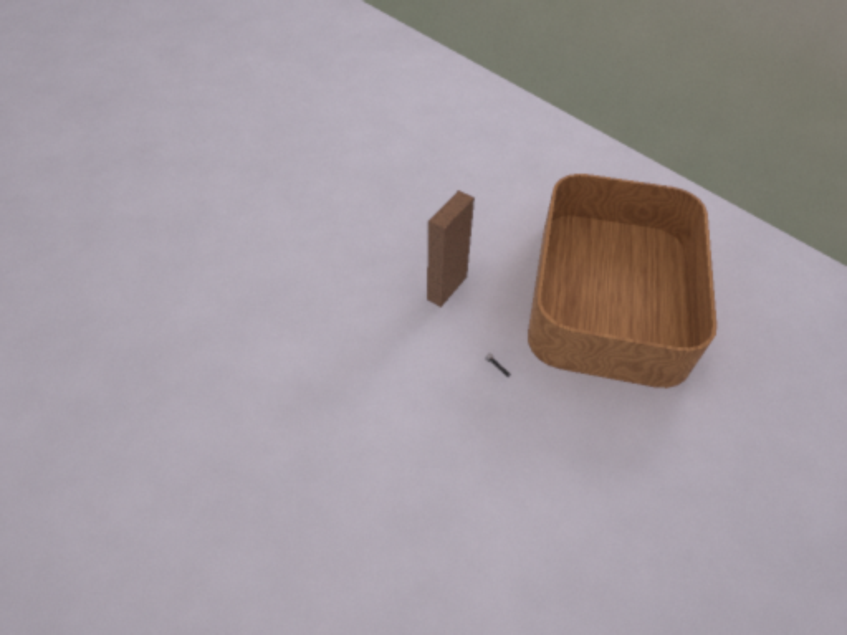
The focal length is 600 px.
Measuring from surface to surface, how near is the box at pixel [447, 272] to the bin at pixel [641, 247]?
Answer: ~70 millimetres
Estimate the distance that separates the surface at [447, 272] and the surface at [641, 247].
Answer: ~231 millimetres
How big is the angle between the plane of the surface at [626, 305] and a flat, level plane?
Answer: ~0 deg
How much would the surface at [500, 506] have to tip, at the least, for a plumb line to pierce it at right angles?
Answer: ~0 deg
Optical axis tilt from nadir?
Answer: ~37 deg
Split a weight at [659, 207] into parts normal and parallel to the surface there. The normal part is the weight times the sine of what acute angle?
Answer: ~0 deg
